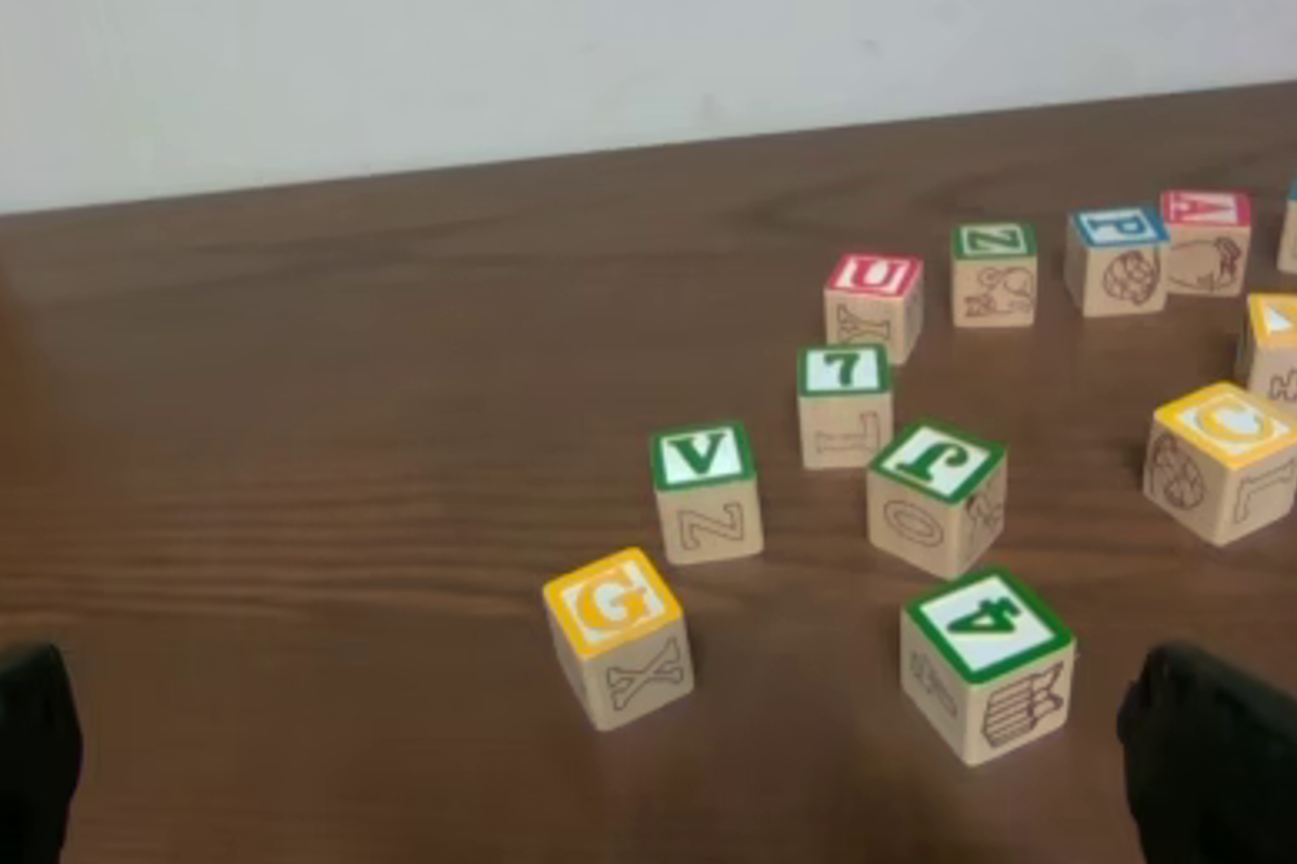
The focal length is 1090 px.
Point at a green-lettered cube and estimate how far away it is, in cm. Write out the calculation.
Position in the image: (988, 638)
Edge pixels: (953, 586), (1023, 741)
Size in pixels = √((1023 - 953)² + (741 - 586)²) = 170 px
Physical size ≈ 4.0 cm
Depth = focal length × physical size / size in pixels = 1090 × 4.0 / 170 = 25.6 cm
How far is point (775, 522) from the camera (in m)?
0.348
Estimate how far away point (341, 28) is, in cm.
61.2
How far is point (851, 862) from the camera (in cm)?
25.0
